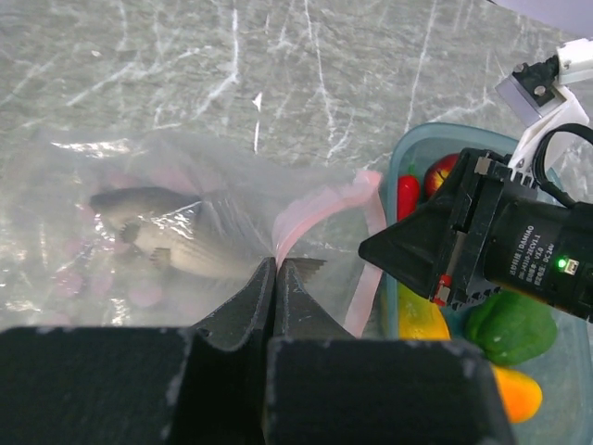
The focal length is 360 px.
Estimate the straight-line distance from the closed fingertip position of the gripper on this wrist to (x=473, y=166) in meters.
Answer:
0.143

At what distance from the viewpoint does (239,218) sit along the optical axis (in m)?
0.389

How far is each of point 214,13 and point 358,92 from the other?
20.2cm

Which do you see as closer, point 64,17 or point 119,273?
point 119,273

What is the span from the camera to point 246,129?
416 mm

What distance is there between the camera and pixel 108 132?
368mm

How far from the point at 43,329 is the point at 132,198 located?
14.07 inches

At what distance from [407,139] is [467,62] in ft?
0.894

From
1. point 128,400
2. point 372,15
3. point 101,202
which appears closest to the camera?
point 128,400

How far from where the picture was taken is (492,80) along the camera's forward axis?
565 mm

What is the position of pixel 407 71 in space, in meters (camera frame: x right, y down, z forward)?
(0.159, -0.217, 0.512)

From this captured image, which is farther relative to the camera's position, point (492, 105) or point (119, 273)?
point (492, 105)

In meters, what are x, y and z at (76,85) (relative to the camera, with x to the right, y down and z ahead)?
(-0.224, -0.142, 0.367)

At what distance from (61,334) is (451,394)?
0.116 ft

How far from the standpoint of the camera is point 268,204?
15.84 inches

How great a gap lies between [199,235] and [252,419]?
0.320 m

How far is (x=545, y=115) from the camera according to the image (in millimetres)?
207

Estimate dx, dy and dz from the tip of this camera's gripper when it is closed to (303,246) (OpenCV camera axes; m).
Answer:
(0.015, 0.006, 0.258)

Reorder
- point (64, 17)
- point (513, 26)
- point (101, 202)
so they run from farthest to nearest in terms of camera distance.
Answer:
point (513, 26) → point (64, 17) → point (101, 202)

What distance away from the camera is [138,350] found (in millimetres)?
32

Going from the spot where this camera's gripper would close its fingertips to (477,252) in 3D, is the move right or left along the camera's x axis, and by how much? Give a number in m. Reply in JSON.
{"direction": "right", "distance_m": 0.111}

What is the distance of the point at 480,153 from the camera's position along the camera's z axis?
218 millimetres

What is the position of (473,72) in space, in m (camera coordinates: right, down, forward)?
(0.275, -0.235, 0.555)

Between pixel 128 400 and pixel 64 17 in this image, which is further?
pixel 64 17

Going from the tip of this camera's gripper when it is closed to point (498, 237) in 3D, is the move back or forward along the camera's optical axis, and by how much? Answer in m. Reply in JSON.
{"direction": "forward", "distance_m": 0.059}

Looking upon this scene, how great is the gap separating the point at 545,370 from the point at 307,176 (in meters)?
0.409

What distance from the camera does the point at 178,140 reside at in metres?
0.389
